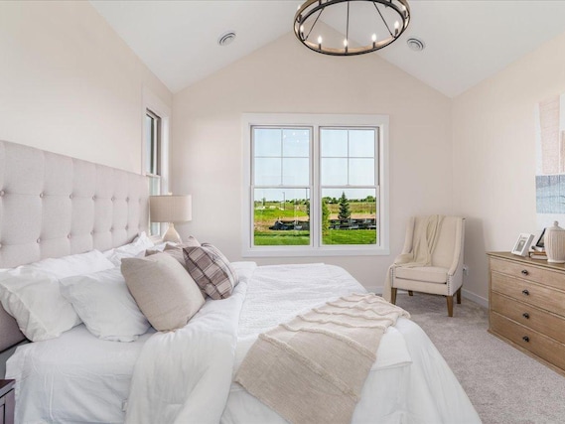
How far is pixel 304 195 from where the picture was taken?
14.8ft

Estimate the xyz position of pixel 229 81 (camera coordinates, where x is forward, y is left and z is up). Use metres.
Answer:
(4.33, 0.66, 1.64)

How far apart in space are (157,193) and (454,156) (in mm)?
3750

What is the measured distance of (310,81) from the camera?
14.3 ft

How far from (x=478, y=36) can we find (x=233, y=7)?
2.37m

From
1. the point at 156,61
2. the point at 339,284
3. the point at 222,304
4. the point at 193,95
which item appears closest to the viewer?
the point at 222,304

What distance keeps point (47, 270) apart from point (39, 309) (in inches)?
8.4

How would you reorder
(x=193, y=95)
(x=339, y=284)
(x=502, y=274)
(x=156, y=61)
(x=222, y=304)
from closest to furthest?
(x=222, y=304), (x=339, y=284), (x=502, y=274), (x=156, y=61), (x=193, y=95)

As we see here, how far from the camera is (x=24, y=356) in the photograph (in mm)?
1394

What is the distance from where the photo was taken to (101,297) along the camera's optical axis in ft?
5.11

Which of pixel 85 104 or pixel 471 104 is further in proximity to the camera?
pixel 471 104

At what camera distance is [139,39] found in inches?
120

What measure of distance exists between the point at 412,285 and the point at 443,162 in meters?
1.78

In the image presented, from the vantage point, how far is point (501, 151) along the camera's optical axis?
3534mm

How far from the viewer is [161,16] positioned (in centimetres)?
291

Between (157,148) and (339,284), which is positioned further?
(157,148)

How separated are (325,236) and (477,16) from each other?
2838mm

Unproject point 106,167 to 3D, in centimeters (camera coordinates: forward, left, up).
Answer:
(246, 124, 32)

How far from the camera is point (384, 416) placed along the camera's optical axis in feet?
4.31

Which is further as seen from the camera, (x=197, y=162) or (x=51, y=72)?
(x=197, y=162)

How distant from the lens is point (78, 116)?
233 centimetres

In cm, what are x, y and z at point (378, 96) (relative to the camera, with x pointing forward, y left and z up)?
(438, -125, 149)

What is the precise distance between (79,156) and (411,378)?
2.35 m
